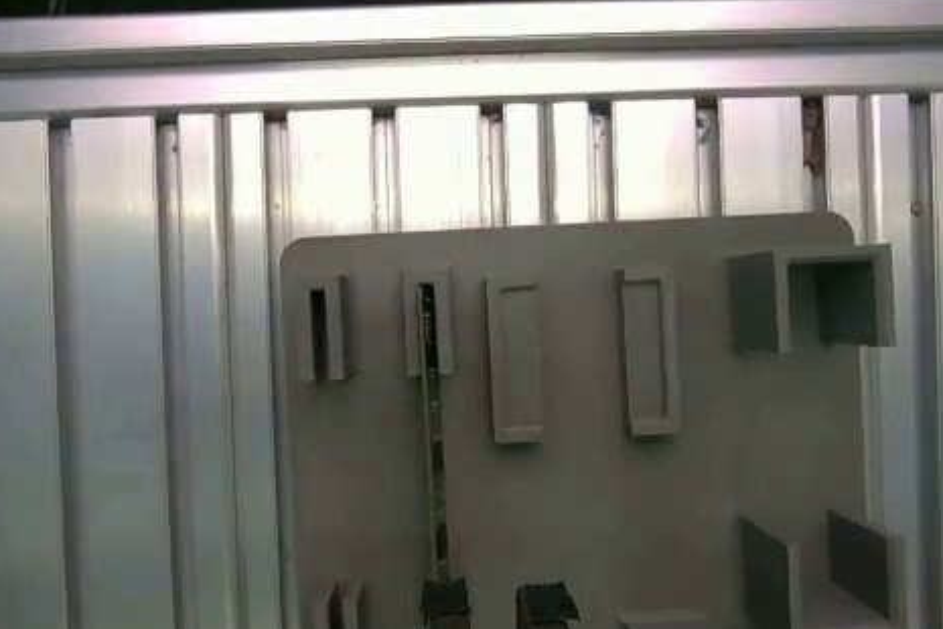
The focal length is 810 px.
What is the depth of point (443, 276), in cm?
26.6
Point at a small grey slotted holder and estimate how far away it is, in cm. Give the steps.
Position in the image: (645, 380)
Edge pixels: (293, 515), (864, 486)
Span in the image = √((864 - 293)² + (515 - 486)²) = 572 px
Actual span ≈ 20.7 cm
Distance from the camera = focal length · actual span / span in the image = 810 · 20.7 / 572 = 29.3 cm
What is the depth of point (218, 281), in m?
0.30
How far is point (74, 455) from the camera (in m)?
0.30
